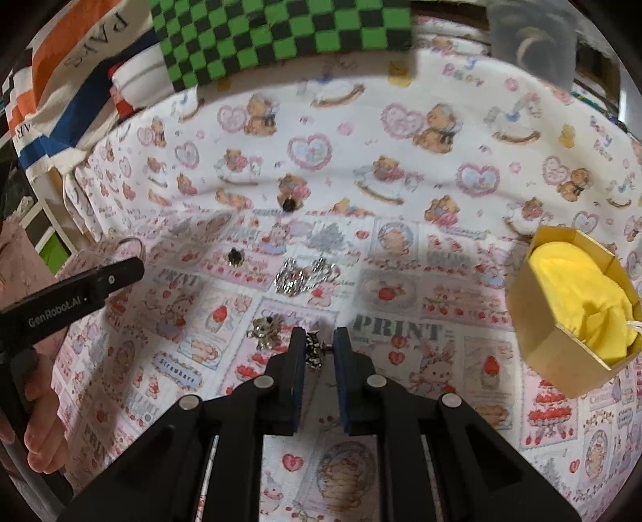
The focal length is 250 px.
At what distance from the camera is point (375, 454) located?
0.091 metres

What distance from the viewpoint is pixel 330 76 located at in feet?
0.410

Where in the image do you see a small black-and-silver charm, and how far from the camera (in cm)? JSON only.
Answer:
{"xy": [314, 348], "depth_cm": 13.0}

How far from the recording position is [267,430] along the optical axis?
0.064 meters

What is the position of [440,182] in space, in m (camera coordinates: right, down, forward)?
(0.092, -0.068, 0.162)

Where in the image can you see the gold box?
[578,304]

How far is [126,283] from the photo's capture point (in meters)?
0.133

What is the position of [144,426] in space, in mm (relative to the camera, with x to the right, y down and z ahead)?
(-111, 98, 103)

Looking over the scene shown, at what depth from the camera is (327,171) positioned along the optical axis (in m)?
0.186

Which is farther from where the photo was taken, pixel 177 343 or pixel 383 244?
pixel 383 244

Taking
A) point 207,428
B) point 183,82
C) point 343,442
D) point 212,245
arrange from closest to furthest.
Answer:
1. point 207,428
2. point 343,442
3. point 183,82
4. point 212,245

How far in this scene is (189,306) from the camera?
0.162m

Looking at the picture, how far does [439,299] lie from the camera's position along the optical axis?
0.473ft

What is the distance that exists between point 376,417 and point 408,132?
0.165m

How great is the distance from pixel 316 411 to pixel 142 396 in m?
0.117

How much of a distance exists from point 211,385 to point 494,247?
23.0 cm

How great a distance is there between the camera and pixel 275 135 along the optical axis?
0.171 m

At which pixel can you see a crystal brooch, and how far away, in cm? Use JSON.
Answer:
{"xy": [265, 329], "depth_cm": 14.7}

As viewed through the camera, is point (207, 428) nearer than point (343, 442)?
Yes
